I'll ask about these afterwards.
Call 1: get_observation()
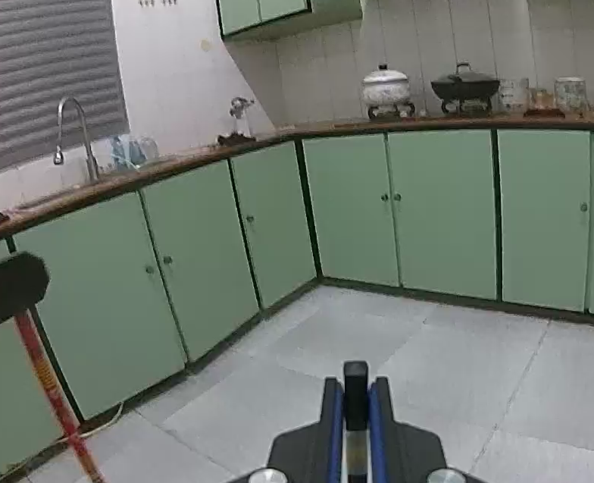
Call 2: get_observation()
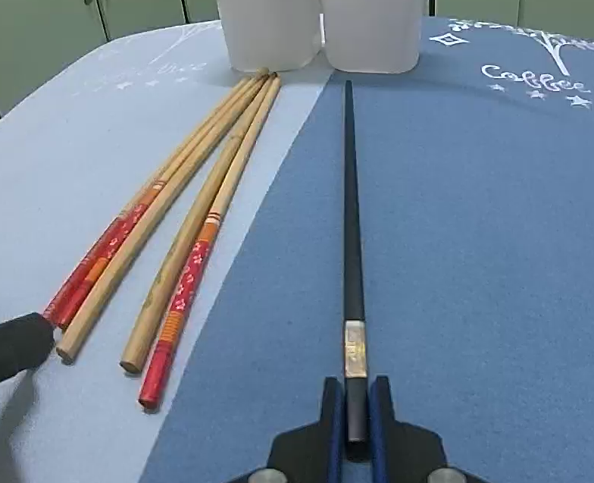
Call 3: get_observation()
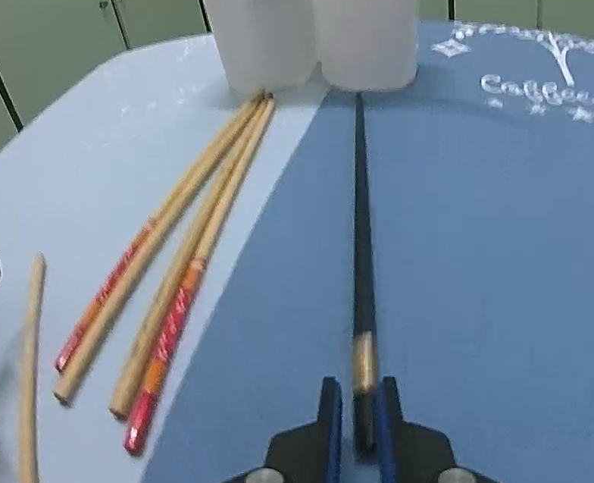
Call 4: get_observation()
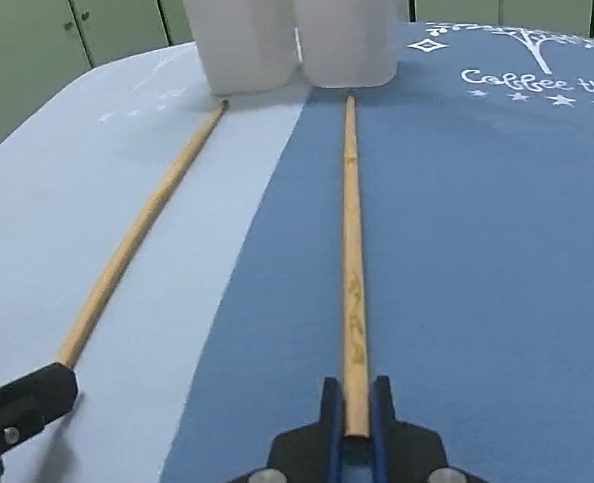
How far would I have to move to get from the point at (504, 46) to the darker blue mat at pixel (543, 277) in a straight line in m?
0.27 m
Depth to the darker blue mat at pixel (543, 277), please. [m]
0.16 m
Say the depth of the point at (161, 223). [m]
0.22 m
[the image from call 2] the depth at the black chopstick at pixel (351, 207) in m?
0.19 m
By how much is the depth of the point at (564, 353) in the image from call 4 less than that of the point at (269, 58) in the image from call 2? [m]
0.19 m
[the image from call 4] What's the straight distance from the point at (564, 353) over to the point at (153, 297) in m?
0.16 m
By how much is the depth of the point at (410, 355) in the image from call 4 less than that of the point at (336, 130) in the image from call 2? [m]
0.10 m
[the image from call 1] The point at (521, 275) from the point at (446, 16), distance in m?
1.31 m
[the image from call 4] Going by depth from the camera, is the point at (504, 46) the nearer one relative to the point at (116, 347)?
no
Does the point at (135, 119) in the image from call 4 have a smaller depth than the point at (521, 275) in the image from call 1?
yes
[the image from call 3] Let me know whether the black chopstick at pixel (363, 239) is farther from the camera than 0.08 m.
yes
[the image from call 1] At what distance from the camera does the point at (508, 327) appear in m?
1.65 m
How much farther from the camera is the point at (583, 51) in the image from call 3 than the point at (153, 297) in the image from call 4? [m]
0.13 m
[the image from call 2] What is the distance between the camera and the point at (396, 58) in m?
0.30 m
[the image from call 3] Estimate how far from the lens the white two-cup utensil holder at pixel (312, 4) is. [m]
0.28 m
